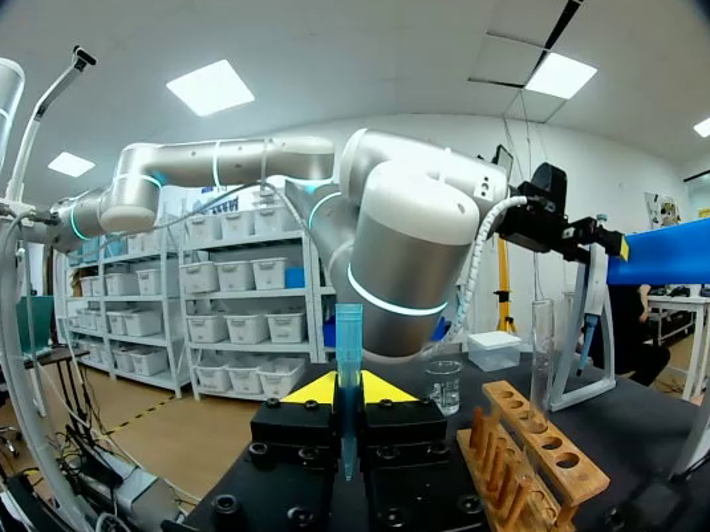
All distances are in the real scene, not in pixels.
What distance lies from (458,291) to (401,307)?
2.260 metres

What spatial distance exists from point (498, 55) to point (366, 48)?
1.042 metres

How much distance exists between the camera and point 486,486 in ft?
0.633

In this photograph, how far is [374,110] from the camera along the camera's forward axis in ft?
8.102

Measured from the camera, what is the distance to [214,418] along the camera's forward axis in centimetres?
169.5

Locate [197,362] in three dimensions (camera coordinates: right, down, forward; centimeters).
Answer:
(-141.4, 86.0, 211.3)

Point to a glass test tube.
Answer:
(543,350)

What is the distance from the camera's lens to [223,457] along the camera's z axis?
1.214 m

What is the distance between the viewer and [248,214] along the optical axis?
6.992 feet

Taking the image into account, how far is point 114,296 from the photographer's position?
2.168 meters

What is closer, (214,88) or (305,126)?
(214,88)

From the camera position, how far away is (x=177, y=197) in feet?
8.829

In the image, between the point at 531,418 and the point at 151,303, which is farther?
the point at 151,303

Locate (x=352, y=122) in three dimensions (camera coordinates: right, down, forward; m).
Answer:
(-0.023, -1.446, 2.566)

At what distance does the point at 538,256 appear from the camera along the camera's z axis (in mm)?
2335

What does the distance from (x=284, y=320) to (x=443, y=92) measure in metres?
2.429

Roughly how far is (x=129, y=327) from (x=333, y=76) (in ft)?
10.079

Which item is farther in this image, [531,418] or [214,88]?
[214,88]
